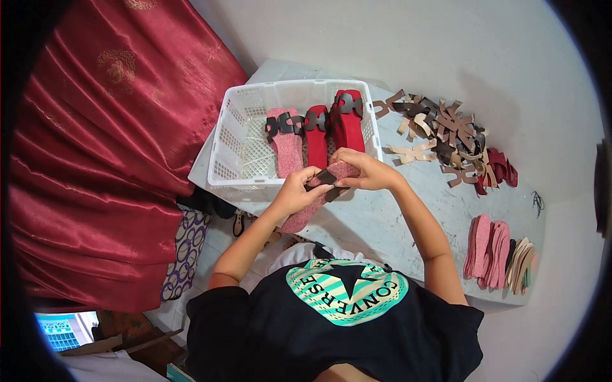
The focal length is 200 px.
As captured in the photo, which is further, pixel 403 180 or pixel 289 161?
pixel 289 161

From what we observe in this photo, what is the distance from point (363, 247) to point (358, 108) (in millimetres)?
428

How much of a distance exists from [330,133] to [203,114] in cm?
55.7

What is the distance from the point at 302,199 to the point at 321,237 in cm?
29.6

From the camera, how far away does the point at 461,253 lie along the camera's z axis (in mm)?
558

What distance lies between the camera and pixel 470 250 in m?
0.545

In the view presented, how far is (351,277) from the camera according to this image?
276 millimetres

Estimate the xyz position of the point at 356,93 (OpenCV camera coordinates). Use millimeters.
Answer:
(142, -297, 551)

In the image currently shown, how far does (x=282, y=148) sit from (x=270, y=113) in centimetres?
12.9

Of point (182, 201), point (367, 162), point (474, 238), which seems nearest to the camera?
point (367, 162)

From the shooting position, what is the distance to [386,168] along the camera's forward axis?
0.322 m

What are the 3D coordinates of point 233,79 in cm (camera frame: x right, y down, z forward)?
(-37.6, -53.0, 79.4)

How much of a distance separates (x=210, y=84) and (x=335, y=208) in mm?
749

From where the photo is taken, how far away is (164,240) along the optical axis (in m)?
0.680

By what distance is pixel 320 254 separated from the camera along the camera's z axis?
0.417 meters

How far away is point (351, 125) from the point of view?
0.532 metres

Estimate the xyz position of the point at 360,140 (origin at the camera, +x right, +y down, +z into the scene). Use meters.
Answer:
(0.139, -0.135, 0.531)

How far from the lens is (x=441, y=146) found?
62.9cm

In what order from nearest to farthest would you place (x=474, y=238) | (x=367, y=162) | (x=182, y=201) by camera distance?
(x=367, y=162)
(x=474, y=238)
(x=182, y=201)

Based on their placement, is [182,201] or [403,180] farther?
[182,201]

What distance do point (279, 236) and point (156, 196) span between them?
840 mm

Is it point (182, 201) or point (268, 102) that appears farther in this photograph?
point (182, 201)

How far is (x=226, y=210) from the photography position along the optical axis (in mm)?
1334
